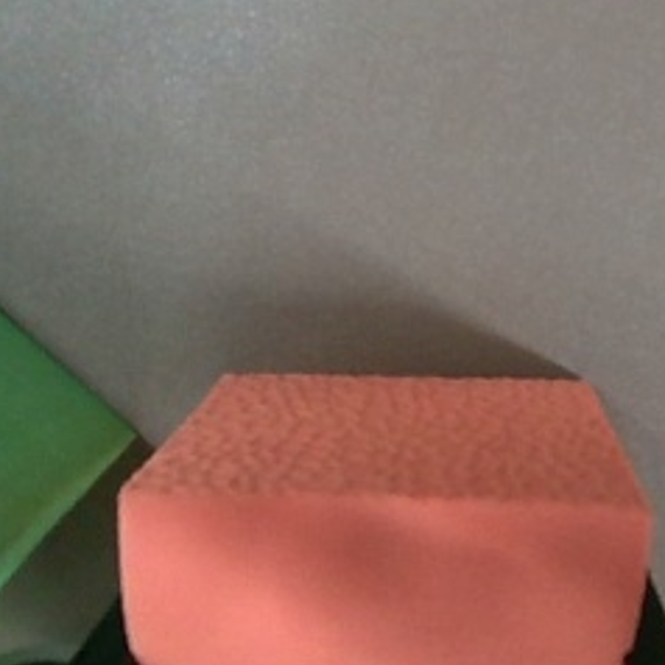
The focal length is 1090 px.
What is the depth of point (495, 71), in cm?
17.8
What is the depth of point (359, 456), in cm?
12.7
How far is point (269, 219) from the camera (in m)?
0.18
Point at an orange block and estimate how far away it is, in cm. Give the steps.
Pixel: (384, 576)
Endpoints: (129, 625), (632, 625)
Size in pixels = 632 - 129 = 503 px
True size ≈ 5.4 cm
Distance = focal length × true size / size in pixels = 1090 × 5.4 / 503 = 11.7 cm
